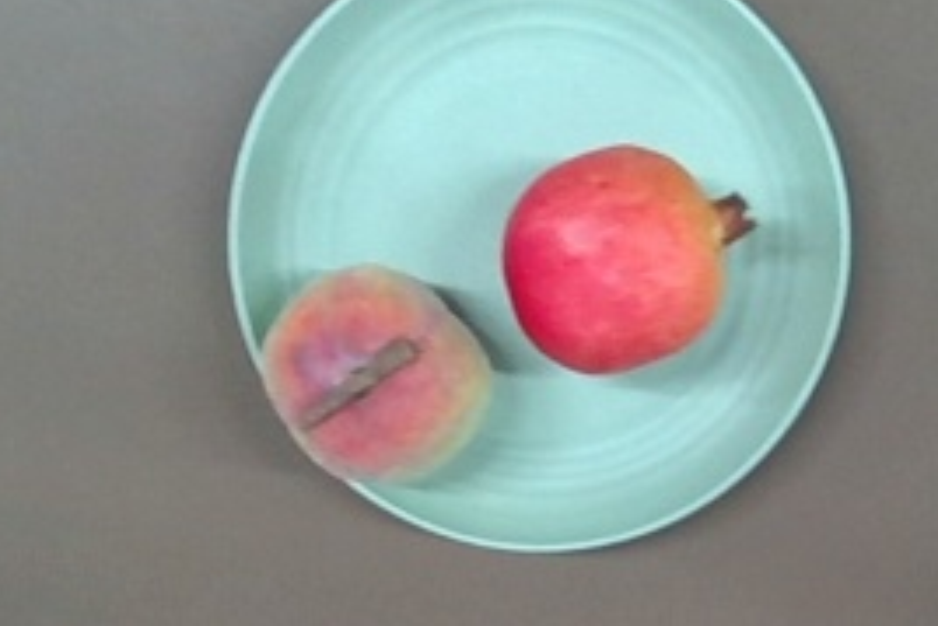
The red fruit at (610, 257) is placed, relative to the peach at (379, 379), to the right in this shot.
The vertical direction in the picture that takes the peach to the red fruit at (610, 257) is up.
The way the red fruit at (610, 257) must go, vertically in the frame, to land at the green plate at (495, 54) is up.
